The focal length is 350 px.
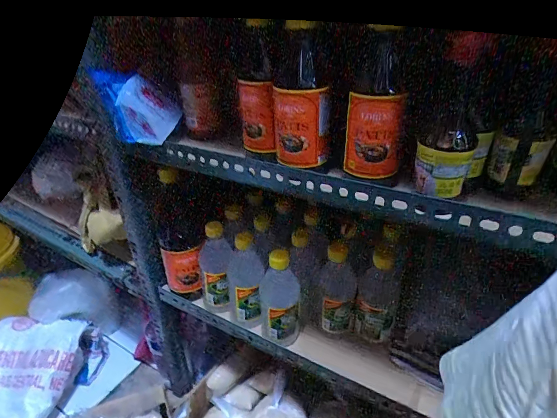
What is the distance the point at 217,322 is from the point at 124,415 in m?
0.280

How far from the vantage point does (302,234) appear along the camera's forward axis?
0.506 metres

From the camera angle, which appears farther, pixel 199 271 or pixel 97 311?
pixel 97 311

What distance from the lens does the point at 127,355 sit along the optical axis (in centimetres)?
101.1

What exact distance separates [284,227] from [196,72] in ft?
0.795

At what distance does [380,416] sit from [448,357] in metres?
0.216

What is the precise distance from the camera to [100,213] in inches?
27.53

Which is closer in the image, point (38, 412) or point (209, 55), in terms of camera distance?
point (209, 55)

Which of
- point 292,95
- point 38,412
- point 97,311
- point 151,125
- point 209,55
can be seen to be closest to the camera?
point 292,95

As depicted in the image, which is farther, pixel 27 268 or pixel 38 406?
pixel 27 268

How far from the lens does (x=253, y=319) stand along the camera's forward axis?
60.6 centimetres

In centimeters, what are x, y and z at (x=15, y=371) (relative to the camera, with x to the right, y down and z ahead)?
(-65.7, 40.6, 87.2)

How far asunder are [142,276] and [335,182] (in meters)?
0.489

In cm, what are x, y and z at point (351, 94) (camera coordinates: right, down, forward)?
(6.8, -10.7, 32.6)

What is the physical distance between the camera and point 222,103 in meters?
0.442

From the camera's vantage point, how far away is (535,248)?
292 millimetres

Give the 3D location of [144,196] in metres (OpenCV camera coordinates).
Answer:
(-0.221, -0.021, 0.578)

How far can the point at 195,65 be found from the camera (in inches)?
17.49

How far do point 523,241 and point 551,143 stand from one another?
9.4 cm

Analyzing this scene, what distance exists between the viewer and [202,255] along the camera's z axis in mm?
611

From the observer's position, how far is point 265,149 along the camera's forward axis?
41.6 centimetres

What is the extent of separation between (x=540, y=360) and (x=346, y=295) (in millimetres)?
346

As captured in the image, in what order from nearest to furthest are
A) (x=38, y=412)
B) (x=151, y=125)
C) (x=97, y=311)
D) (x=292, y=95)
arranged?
(x=292, y=95) < (x=151, y=125) < (x=38, y=412) < (x=97, y=311)
